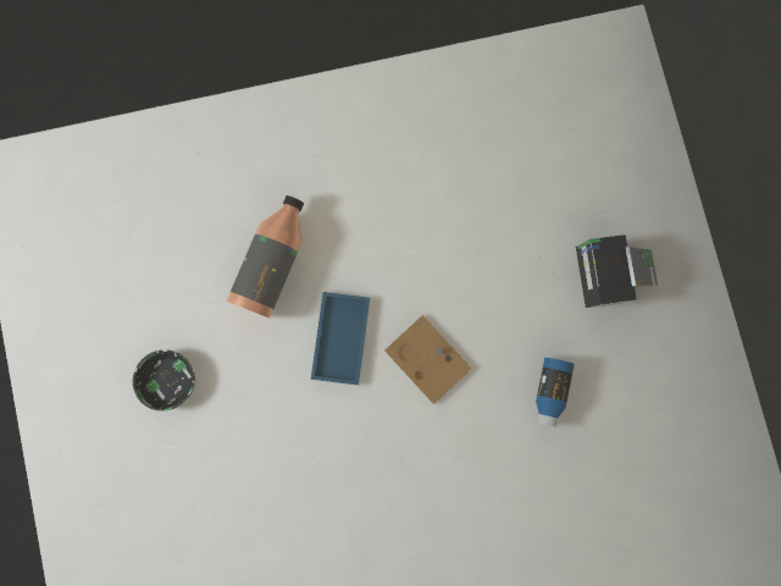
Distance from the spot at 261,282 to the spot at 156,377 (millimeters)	225
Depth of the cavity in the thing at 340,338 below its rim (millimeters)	9
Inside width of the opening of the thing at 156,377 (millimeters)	84
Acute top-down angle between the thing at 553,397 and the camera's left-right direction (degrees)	77
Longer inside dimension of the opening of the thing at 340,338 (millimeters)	123
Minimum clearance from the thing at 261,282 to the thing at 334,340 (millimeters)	58
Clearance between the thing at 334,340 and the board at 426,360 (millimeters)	32
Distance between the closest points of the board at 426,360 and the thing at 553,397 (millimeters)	104
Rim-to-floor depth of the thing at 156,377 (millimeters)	22
